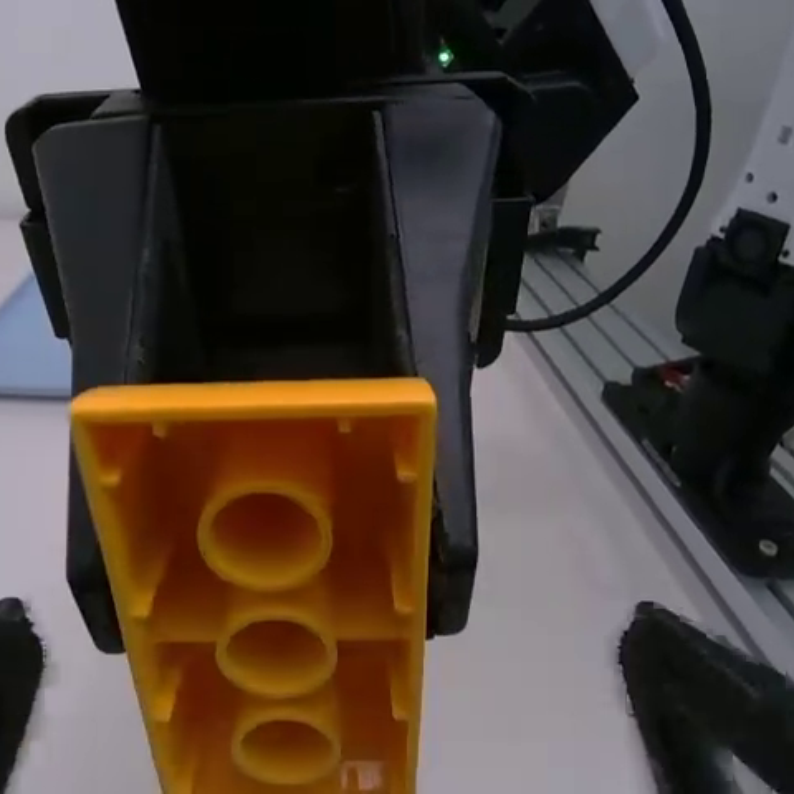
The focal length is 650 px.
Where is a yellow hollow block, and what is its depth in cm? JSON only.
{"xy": [263, 508], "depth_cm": 7.1}
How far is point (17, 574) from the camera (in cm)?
37.1
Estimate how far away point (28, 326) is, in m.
0.615
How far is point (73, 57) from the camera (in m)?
0.792
